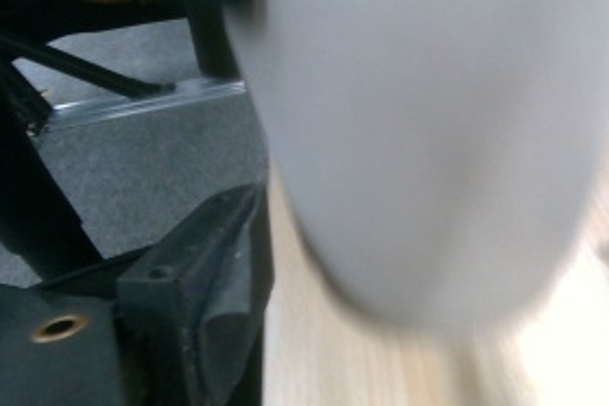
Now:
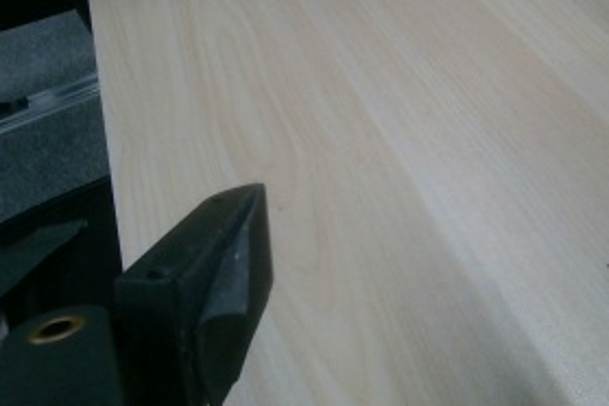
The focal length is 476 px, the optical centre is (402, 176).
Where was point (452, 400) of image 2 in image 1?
out of view
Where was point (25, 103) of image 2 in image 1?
[172, 88]
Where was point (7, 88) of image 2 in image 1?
[163, 70]
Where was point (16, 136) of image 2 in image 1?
[158, 116]
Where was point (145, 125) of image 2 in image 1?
[314, 297]
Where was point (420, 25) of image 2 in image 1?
out of view
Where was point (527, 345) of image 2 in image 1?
out of view
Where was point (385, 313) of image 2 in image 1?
out of view
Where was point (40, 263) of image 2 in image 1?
hidden
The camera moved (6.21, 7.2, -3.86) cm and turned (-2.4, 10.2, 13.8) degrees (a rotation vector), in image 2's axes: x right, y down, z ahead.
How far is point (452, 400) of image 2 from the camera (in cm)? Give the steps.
Match in image 1: out of view, so can't triangulate
Depth: about 13.5 cm
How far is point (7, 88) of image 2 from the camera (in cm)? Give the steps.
Match in image 1: (163, 70)
Lens distortion: small
With the camera's turn undone = (163, 70) rotated by (2.4, -10.2, -13.8) degrees = (19, 114)
Disparity in y = 114 - 88 = 26 px
Pixels from centre = 114 - 176 = -62 px
Depth = (focal length * move down - pixels from centre * move ahead) / disparity = (476 * 7.2 - (-62) * (-3.86)) / 26 = (3427.2 - 239.32) / 26 = 3187.88 / 26 = 122.6 cm
